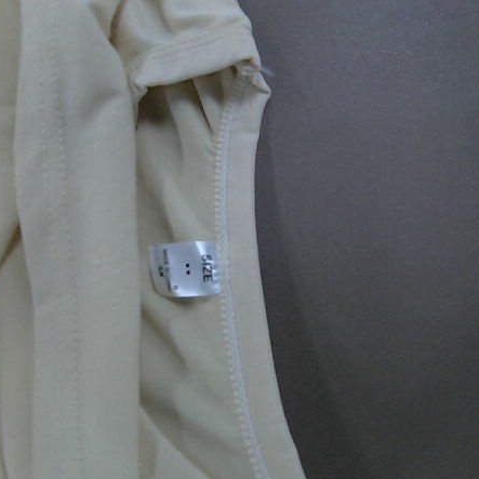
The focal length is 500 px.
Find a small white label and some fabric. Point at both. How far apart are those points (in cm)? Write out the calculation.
Small white label: at (183, 267), depth ≈ 18.6 cm
Fabric: at (80, 134), depth ≈ 17.6 cm
Difference across the image ≈ 5.9 cm
Depth difference = 18.6 - 17.6 = 1.0 cm
Straight-line distance = √(difference across the image² + depth difference²) = √(5.9² + 1.0²) = 6.0 cm
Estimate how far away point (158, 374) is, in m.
0.182
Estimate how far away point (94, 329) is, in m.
0.166
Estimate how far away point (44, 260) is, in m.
0.171
